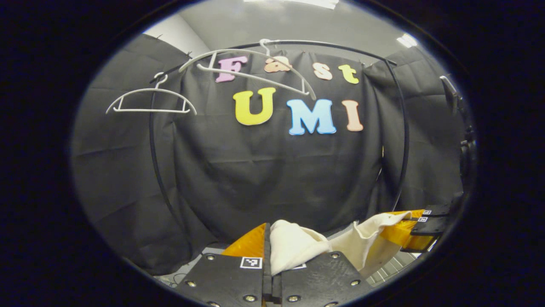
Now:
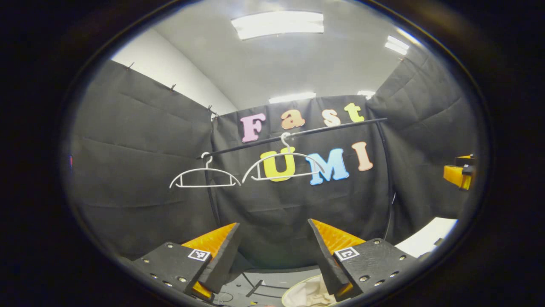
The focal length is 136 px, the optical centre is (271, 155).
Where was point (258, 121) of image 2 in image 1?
[238, 63]
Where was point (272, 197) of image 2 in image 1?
[240, 145]
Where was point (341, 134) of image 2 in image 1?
[332, 88]
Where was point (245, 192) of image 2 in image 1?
[209, 136]
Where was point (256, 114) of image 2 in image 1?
[237, 57]
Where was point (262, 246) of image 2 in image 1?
[223, 210]
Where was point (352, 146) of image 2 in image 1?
[343, 102]
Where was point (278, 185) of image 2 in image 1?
[250, 131]
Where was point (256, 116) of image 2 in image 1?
[237, 58]
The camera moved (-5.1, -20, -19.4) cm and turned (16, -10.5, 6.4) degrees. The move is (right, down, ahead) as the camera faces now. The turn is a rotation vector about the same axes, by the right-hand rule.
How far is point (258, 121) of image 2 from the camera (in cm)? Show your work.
Match in image 1: (238, 63)
Lens distortion: too large to triangulate
Depth by eye ≈ 140.9 cm
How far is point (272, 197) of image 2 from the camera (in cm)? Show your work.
Match in image 1: (240, 145)
Lens distortion: too large to triangulate
Depth by eye ≈ 106.0 cm
